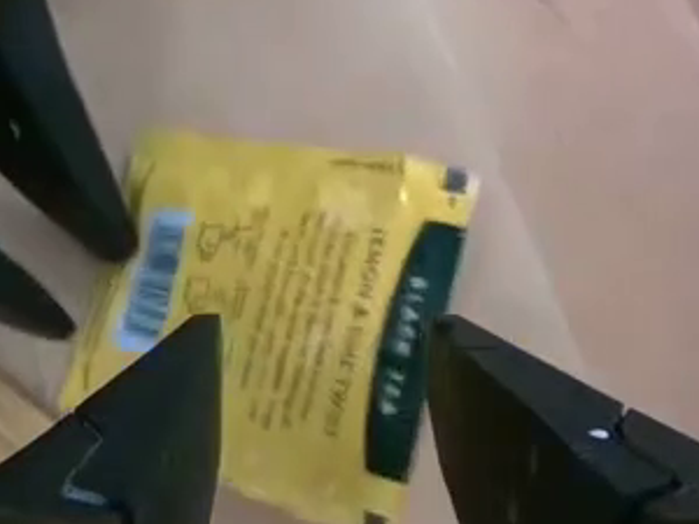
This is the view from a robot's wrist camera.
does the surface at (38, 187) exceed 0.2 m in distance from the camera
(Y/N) N
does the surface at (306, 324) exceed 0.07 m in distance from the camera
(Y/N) Y
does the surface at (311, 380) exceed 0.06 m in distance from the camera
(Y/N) Y
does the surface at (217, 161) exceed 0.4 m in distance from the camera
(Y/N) N
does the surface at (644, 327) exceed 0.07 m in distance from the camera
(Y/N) Y
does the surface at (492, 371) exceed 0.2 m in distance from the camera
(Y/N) N
